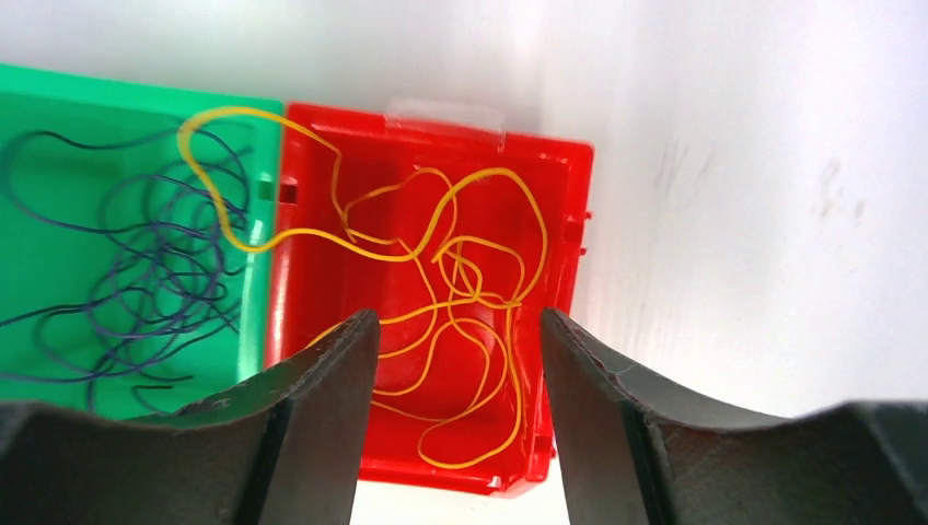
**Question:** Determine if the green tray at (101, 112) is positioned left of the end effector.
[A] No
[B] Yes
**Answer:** B

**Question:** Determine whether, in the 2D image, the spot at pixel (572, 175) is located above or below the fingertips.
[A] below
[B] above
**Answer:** B

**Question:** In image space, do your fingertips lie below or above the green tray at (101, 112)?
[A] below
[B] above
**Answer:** A

